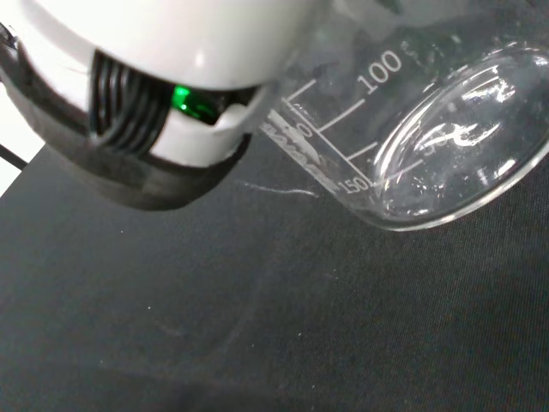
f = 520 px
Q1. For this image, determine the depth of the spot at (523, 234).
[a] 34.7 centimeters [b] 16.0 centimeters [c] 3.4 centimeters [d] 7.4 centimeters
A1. b

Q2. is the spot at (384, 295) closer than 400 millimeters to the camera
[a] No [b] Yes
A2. b

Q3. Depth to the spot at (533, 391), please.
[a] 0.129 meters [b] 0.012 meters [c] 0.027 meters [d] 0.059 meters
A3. a

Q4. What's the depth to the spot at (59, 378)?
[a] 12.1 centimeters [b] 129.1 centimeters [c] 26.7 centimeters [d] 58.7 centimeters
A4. c

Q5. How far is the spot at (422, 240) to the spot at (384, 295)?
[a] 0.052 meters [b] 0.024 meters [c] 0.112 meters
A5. b

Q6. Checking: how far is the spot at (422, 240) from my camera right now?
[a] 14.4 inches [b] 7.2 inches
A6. b

